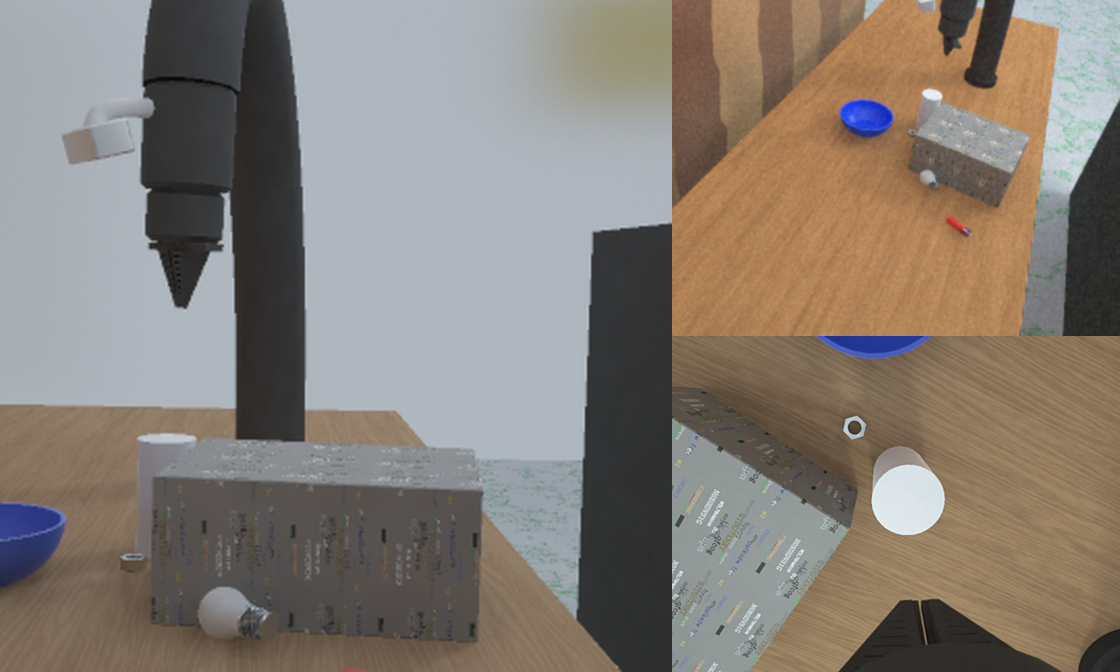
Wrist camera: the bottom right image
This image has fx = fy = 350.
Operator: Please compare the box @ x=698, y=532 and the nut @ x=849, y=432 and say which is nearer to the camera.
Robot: box
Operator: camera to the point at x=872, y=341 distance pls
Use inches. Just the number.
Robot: 9.8
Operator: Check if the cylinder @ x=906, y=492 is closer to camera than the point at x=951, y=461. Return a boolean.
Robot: True
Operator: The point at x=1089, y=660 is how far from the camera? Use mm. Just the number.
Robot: 342
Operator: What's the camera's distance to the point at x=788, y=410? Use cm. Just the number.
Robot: 27.3
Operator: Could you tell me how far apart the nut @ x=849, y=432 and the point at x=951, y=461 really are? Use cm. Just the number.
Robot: 8.6
